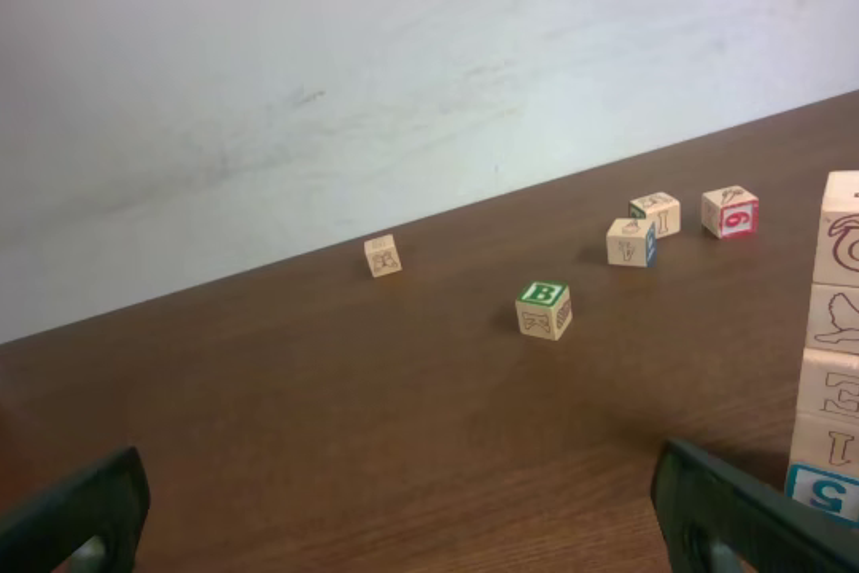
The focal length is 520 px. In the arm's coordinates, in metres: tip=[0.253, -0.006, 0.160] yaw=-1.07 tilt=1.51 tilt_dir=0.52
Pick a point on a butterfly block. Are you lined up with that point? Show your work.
Butterfly block: pixel (541, 303)
Where the gripper would land, going straight down: below the image
Gap right in the image ≈ 0.065 m
Gap up in the image ≈ 0.250 m
Image right, in the arm's axes = (cos(yaw), sin(yaw)) = (cos(-1.07), sin(-1.07)) = (0.480, -0.877)
Image up, in the arm's axes = (-sin(yaw), cos(yaw)) = (0.877, 0.480)
Move = gap right × image right + gap up × image up = 0.065 × (0.480, -0.877) + 0.250 × (0.877, 0.480) = (0.250, 0.063) m
Target = tip + move = (0.253, -0.006) + (0.250, 0.063) = (0.503, 0.057) m
Length of the move = √(0.250² + 0.063²) = 0.258 m
Lined up (within 0.02 m)? 0.258 ≥ 0.02, so no
